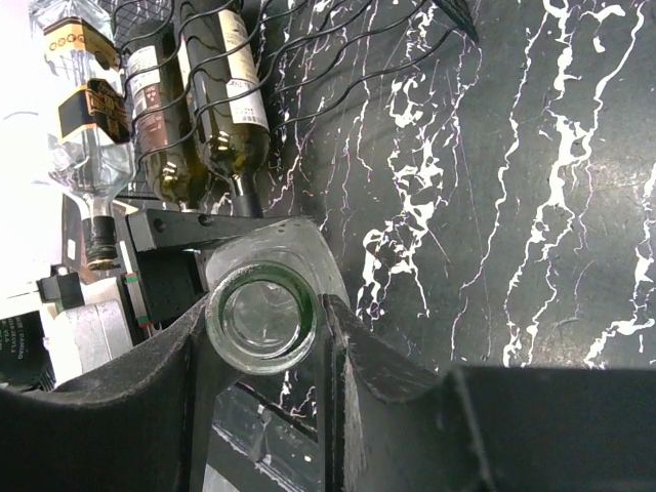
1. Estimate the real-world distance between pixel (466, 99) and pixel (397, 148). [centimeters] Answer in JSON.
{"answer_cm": 6.7}
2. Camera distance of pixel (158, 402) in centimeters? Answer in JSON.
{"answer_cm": 6.8}
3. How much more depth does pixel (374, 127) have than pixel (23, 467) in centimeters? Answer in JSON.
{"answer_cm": 37.0}
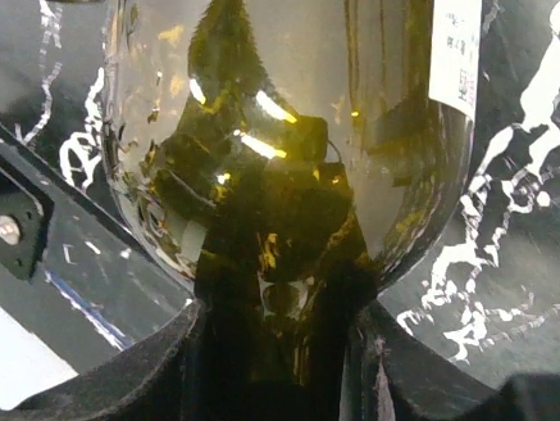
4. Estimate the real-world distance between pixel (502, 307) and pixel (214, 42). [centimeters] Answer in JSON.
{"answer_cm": 17.8}
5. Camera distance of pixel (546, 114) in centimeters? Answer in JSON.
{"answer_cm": 19.8}
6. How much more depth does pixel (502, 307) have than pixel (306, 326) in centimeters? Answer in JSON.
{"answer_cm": 11.8}
